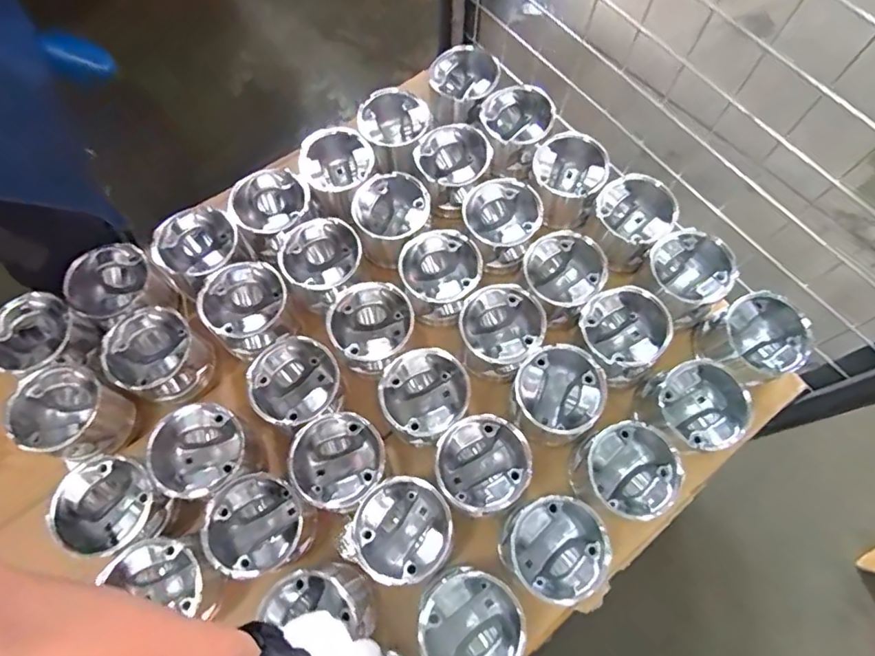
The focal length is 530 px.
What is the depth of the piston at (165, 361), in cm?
60.1
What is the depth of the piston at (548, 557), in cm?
53.0
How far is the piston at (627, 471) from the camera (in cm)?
55.4
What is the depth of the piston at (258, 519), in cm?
53.2
